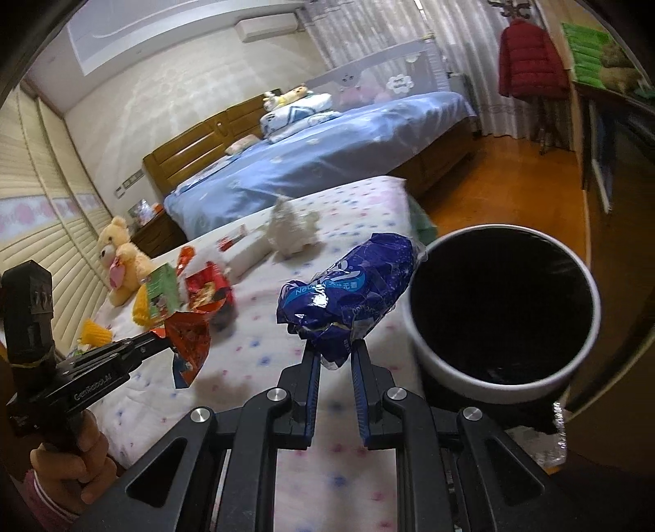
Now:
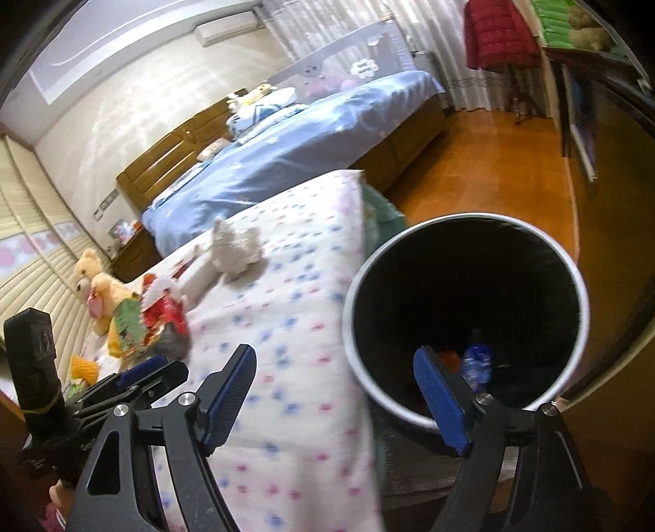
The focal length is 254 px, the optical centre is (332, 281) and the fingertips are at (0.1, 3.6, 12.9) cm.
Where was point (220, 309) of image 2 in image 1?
[274, 283]
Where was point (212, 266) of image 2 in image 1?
[265, 244]
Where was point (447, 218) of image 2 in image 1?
[487, 226]
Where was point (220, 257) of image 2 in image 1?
[276, 235]
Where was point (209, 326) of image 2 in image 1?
[261, 297]
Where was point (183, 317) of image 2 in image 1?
[229, 289]
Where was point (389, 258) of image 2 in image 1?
[437, 255]
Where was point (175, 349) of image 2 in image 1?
[216, 318]
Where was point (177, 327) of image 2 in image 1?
[226, 296]
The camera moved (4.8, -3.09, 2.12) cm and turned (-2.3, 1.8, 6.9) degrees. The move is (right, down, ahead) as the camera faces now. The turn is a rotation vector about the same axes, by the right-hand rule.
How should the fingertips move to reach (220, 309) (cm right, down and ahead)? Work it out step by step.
Match in image 1: (274, 283)
Lens distortion: too large to triangulate
Depth by eye: about 26.2 cm
Right of the camera: about -12.5 cm
Down from the camera: about 3.2 cm
Offset = (right, down, depth) - fingertips = (-12.5, 3.2, 26.2) - (0.1, 3.6, 12.9) = (-12.6, -0.4, 13.3) cm
If I closed now, would that point be between the fingertips? no
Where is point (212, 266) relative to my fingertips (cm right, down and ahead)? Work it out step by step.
Match in image 1: (265, 244)
Lens distortion: too large to triangulate
Depth by eye: about 31.3 cm
Right of the camera: about -16.1 cm
Down from the camera: about -2.0 cm
Offset = (right, down, depth) - fingertips = (-16.1, -2.0, 31.3) - (0.1, 3.6, 12.9) = (-16.2, -5.6, 18.4) cm
If I closed now, would that point be between the fingertips? no
